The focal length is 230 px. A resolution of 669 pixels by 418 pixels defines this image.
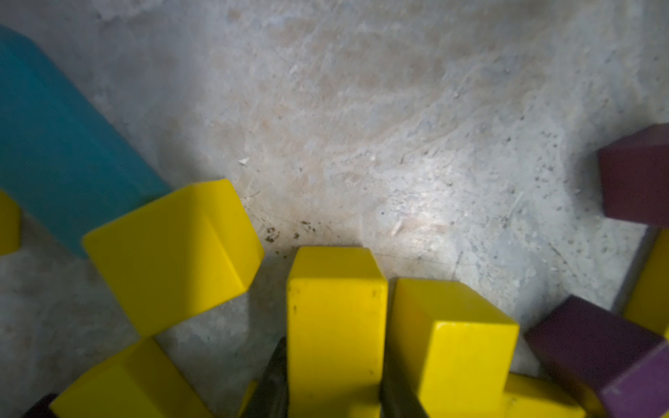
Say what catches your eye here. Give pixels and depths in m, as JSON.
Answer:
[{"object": "yellow block", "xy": [337, 308], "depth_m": 0.065}]

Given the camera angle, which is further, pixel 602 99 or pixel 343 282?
pixel 602 99

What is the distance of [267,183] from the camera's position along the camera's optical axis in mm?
87

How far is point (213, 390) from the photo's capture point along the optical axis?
0.099 meters

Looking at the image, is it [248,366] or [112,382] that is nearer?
[112,382]

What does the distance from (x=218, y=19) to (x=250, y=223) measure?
0.210 ft

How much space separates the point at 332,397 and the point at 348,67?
3.94 inches

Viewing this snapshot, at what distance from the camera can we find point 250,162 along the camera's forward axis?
0.085 metres

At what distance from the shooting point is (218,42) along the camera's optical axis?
78mm

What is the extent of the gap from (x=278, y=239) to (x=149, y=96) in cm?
6.2

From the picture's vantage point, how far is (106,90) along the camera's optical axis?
7.7cm

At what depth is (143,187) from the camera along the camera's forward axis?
0.234 feet

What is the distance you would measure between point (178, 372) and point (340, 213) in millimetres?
89

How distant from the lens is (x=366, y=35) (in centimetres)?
8.1

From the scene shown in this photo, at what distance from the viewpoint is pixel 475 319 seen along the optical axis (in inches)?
2.87

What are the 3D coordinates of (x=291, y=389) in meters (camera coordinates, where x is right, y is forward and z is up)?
(-0.011, 0.069, -0.049)

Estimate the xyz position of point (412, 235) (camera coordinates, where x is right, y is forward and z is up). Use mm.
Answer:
(33, 96, -8)

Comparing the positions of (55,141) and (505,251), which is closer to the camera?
(55,141)
